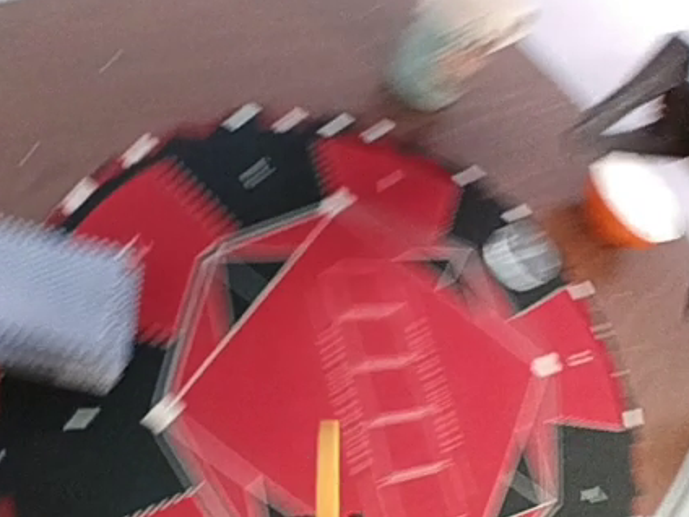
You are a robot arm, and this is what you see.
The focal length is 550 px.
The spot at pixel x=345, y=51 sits 55 cm from the camera.
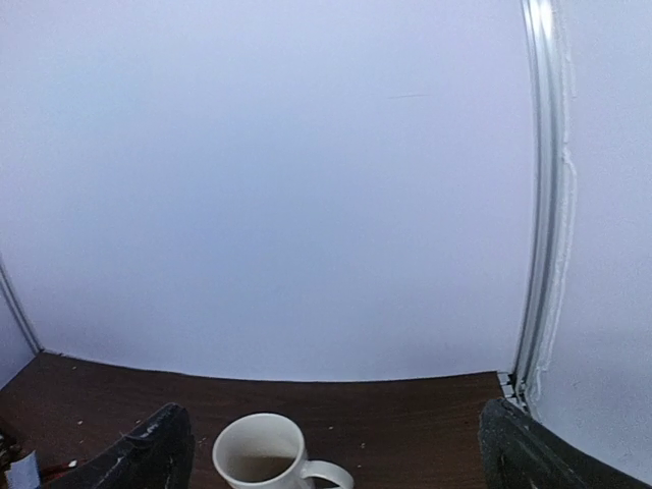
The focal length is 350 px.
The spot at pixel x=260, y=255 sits 50 cm from the camera.
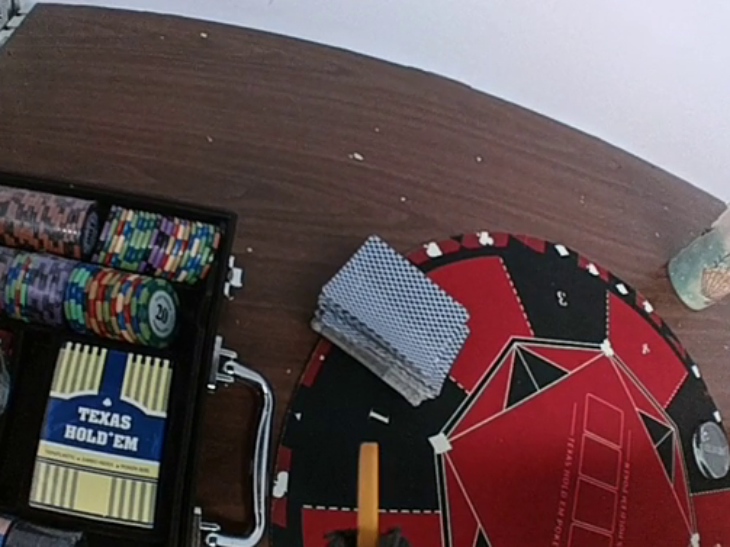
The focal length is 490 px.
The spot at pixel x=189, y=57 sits 42 cm from the camera.
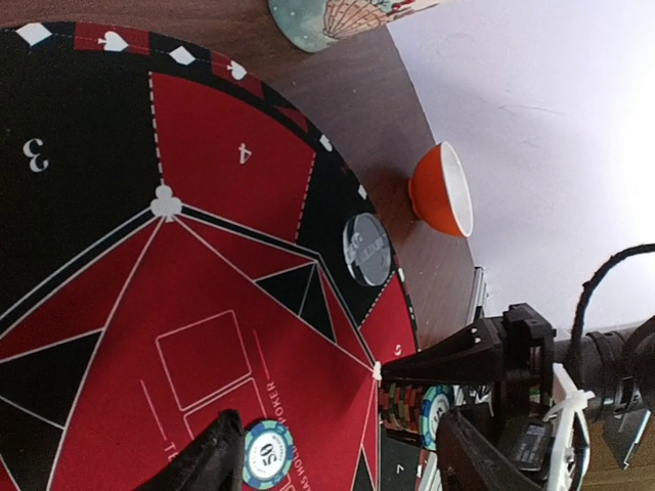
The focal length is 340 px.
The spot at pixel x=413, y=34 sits 51 cm from the camera.
